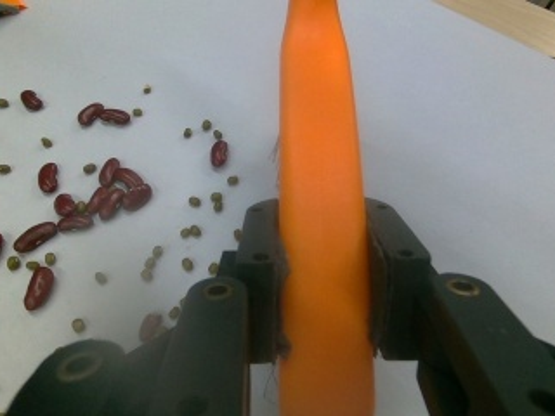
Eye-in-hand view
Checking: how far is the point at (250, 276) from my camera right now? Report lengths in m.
It's 0.074 m away.
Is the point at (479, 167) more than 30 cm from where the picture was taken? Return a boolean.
False
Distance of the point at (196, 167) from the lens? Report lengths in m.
Around 0.190 m.
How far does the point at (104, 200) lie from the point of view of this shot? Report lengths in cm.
Somewhere near 17.3 cm.
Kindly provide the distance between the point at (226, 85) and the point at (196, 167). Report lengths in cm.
Around 6.1 cm, point to point.
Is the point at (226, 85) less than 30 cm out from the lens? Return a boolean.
True
